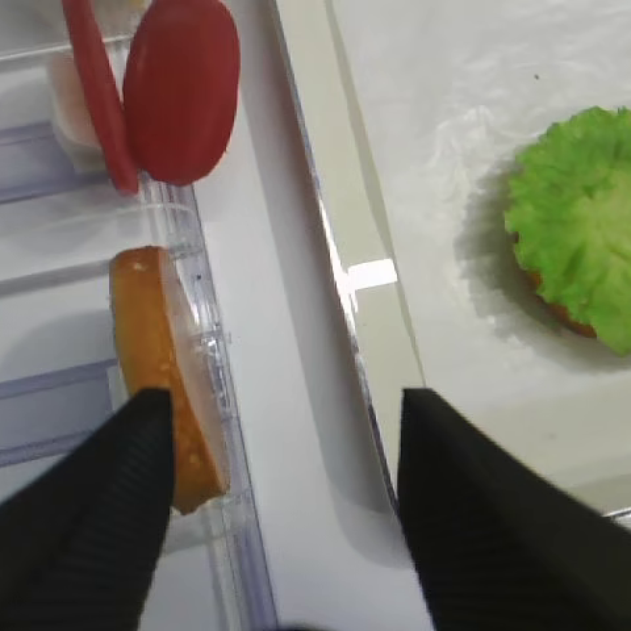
1. Estimate the camera's range to the red tomato slice at (x=183, y=69). In centimetres, please. No need to be exact.
26 centimetres, roughly.
2. The lettuce — how far ahead of the fingertips along the approach axis? In centimetres, please. No need to be exact.
19 centimetres ahead.
3. The lettuce: left or right of the hand?
For the lettuce, it's right.
4. In the wrist camera, up or down from the end effector centerline, how far is the red tomato slice at (x=183, y=69)? In centimetres, please. No need to be exact.
6 centimetres up relative to the gripper axis.
5. Which direction, left or right, aligns the end effector with the red tomato slice at (x=183, y=69)?
From what I can see, left.
